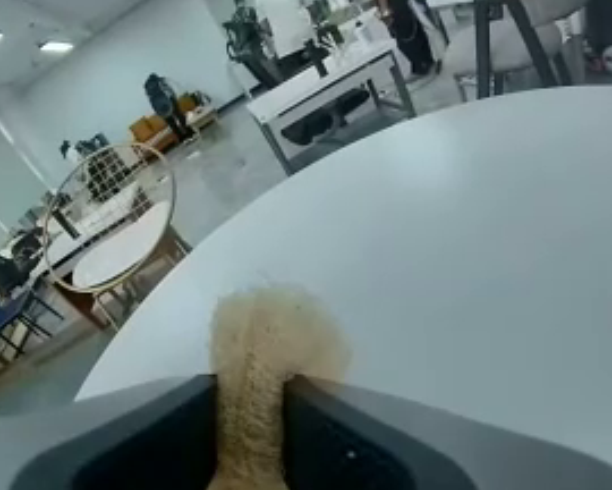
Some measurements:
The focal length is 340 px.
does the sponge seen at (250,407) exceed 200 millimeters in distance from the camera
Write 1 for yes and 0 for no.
0
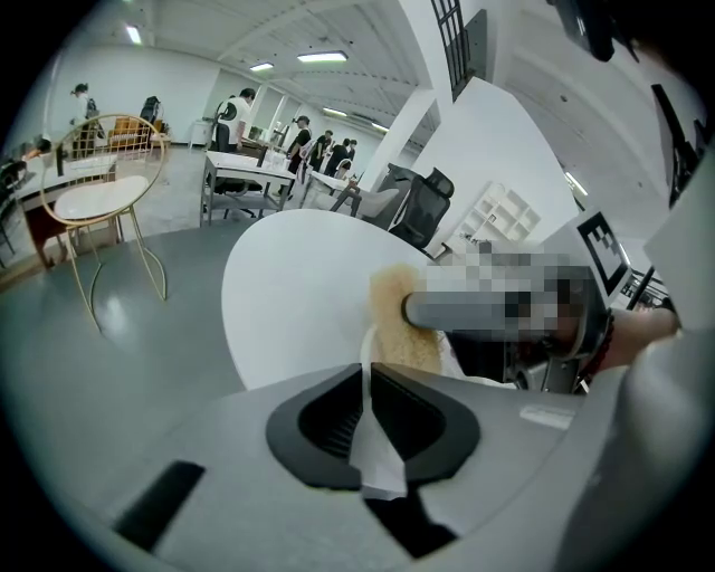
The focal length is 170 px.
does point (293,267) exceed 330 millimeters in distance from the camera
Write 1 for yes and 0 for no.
0
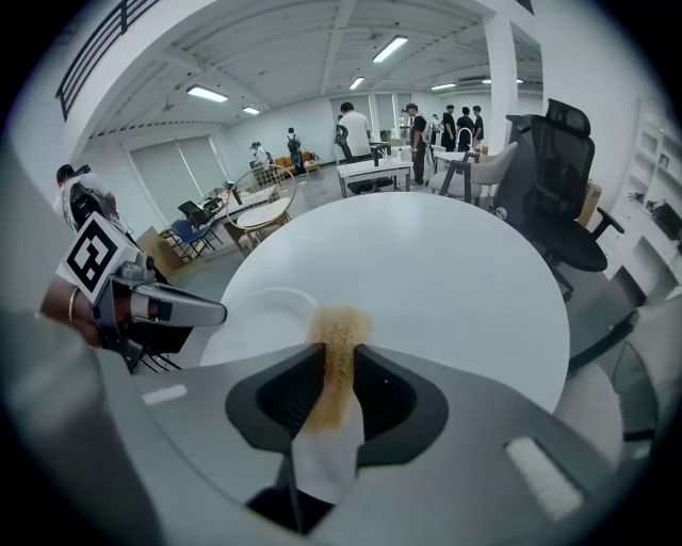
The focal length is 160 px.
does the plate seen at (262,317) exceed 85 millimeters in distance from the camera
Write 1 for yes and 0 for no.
1
